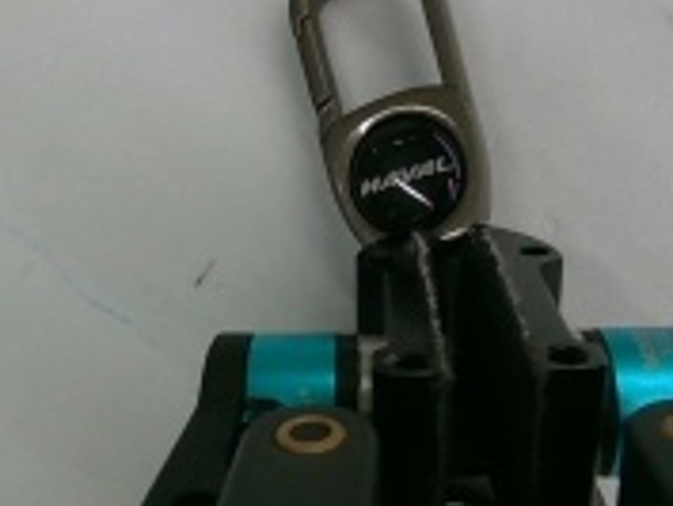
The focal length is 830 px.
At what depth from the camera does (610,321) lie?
0.110 metres

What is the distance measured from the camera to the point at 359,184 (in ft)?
0.294

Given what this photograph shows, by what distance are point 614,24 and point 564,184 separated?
2.4 centimetres

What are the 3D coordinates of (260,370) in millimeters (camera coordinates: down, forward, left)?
(12, 86, 8)

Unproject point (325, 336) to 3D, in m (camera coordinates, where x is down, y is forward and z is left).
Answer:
(0.009, 0.089, 0.001)

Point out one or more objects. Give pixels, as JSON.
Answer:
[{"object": "dark metal keychain clip", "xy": [378, 81]}]

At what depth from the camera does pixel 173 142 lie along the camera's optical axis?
118mm

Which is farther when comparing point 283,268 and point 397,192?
point 283,268

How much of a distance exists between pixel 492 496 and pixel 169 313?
5.2 centimetres

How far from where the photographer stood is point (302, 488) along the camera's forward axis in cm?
6.4

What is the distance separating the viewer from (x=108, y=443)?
114 mm

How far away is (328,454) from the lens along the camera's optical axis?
0.068 m

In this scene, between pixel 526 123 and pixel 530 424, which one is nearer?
pixel 530 424

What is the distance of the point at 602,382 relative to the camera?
0.244ft

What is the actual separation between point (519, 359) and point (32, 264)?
2.88 inches

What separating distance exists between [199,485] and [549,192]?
6.4 centimetres

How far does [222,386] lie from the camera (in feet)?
0.281
